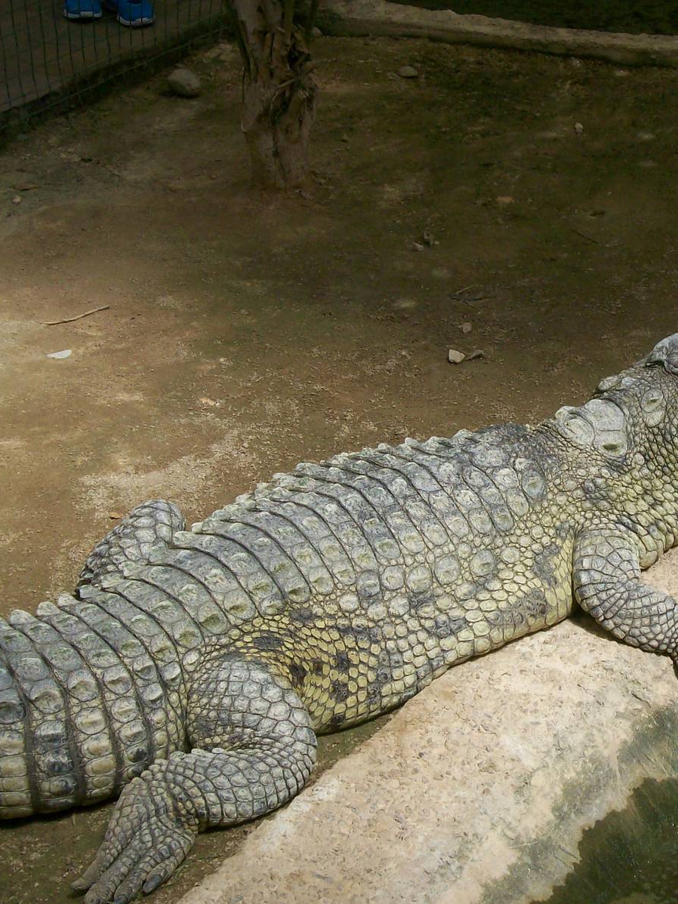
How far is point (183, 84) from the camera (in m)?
4.994
